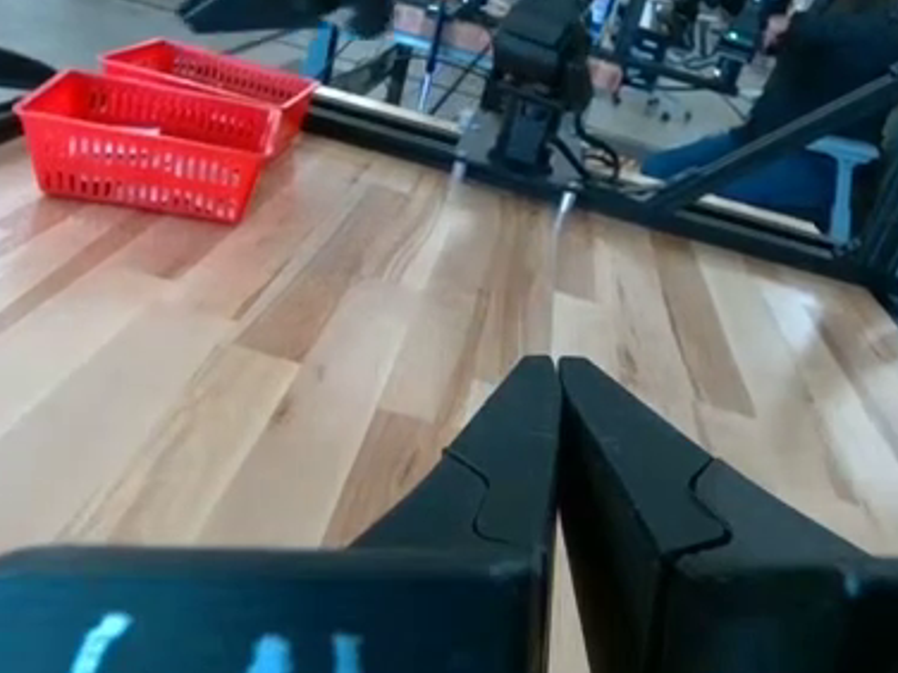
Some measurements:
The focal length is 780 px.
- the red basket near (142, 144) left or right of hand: left
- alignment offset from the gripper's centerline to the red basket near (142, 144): left by 23.1 cm / down by 3.5 cm
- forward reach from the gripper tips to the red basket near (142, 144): 38.0 cm
